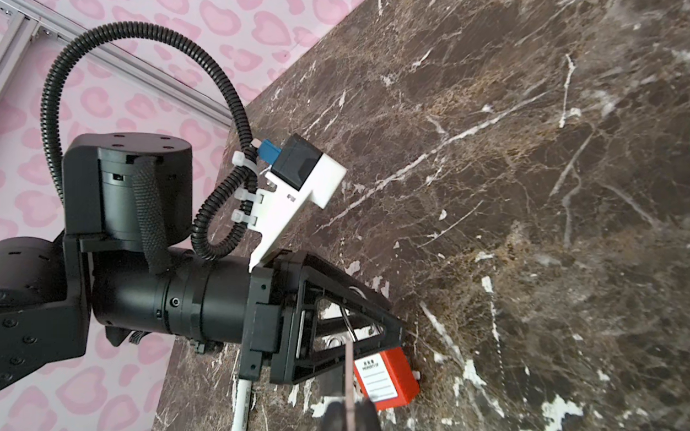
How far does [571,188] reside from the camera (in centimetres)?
23.5

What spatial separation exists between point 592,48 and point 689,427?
0.22m

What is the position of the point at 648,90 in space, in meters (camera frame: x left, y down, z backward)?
(-0.181, -0.070, -0.218)

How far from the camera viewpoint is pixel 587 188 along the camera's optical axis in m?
0.23

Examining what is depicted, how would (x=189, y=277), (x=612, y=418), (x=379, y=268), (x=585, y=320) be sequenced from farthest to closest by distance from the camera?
(x=379, y=268), (x=189, y=277), (x=585, y=320), (x=612, y=418)

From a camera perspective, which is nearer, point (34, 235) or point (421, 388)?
point (421, 388)

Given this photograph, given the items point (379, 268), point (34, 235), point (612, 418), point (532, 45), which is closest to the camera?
point (612, 418)

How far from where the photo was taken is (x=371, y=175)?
1.298 ft

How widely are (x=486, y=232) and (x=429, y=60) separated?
0.20 m

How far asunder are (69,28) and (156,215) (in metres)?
0.72

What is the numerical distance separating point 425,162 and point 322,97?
0.26m

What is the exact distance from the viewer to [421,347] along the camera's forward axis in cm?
28.4

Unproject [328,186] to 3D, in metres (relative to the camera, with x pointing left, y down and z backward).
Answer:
(0.011, -0.018, -0.245)

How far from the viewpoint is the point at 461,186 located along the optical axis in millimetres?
302

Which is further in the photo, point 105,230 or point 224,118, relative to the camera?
point 224,118

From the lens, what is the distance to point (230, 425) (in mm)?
458

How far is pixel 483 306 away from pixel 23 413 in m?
0.74

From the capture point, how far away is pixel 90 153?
0.21 meters

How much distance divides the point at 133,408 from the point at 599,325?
0.78m

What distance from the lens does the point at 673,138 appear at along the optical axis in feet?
0.66

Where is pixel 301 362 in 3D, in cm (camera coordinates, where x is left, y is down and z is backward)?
(2.7, 8.4, -22.7)

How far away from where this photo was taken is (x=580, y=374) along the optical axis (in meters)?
0.20

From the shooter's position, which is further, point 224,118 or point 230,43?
point 224,118
